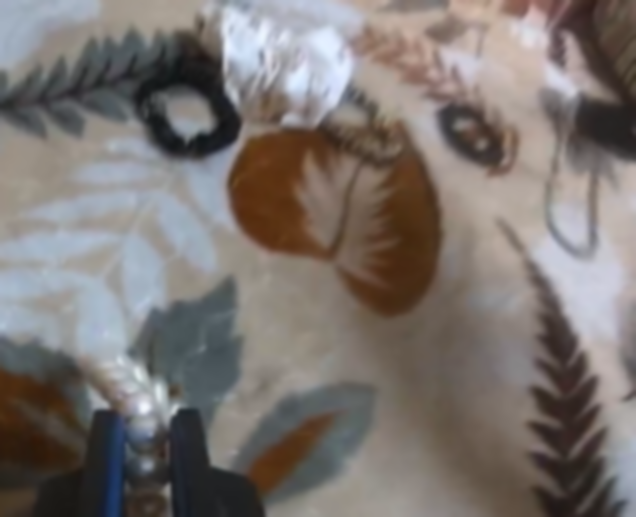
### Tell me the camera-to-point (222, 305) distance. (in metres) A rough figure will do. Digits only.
0.22

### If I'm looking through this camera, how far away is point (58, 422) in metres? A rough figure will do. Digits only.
0.16

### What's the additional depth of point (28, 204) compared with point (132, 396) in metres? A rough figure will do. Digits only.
0.08

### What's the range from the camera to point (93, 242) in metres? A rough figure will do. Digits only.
0.21

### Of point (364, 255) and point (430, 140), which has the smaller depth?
point (364, 255)

